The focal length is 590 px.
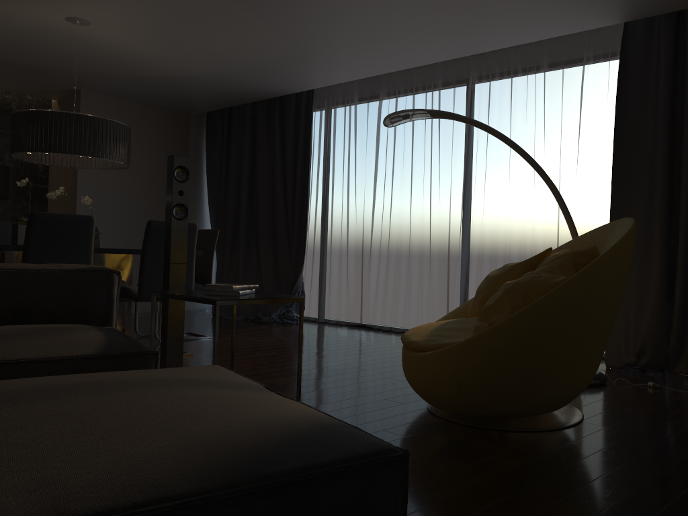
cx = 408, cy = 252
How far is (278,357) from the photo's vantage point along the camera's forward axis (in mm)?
4359

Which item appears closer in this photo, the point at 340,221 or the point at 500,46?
the point at 500,46

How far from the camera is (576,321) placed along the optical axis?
235cm

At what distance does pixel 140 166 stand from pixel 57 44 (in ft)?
6.97

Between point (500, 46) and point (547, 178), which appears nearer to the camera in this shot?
point (547, 178)

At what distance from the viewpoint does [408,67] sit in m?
5.39

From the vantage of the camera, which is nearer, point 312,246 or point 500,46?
point 500,46

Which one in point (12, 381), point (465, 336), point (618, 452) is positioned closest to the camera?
point (12, 381)

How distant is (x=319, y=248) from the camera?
22.1ft

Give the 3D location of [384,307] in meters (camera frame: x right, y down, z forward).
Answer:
(-0.25, 0.57, 6.09)

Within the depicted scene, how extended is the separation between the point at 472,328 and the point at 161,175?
574 centimetres

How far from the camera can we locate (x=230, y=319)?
6674 mm

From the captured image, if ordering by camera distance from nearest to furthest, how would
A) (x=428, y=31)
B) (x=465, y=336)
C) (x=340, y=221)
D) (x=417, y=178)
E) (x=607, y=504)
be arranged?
(x=607, y=504) < (x=465, y=336) < (x=428, y=31) < (x=417, y=178) < (x=340, y=221)

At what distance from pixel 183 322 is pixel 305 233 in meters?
3.56

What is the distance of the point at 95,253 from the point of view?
4.61 m

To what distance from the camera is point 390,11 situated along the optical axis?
13.7 feet

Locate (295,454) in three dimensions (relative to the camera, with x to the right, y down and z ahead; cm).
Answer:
(-21, 37, 108)

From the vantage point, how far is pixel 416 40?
472 cm

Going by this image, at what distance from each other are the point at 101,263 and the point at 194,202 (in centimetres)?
312

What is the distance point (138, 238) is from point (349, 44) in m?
3.84

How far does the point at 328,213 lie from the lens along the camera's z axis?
6662 mm

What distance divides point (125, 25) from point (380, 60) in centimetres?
205

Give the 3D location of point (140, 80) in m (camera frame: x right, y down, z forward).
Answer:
(-2.77, -1.77, 6.08)
